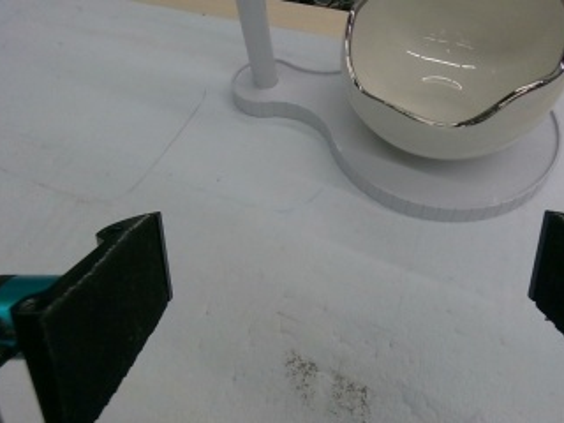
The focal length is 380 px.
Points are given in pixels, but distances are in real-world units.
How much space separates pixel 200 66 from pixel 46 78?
149 millimetres

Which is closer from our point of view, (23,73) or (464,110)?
(464,110)

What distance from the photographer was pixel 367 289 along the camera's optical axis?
0.231m

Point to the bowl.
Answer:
(459, 74)

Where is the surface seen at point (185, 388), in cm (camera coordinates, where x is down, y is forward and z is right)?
(9.6, 21.2, -5.2)

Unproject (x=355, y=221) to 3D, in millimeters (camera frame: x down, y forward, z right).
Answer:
(7, 257, 50)

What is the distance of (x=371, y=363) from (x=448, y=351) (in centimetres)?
4.4

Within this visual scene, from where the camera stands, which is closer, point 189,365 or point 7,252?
point 189,365

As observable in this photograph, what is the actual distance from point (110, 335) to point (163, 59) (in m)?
0.362

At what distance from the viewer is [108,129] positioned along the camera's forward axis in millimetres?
331

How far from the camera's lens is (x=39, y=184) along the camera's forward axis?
0.305m

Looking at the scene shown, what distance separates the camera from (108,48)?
1.308ft

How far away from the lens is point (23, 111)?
1.166ft

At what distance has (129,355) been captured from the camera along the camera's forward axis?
76 mm

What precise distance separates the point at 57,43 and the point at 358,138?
0.343 m

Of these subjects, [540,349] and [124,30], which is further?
[124,30]

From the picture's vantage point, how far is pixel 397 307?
222 millimetres

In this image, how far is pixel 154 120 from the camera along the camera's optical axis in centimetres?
33.1
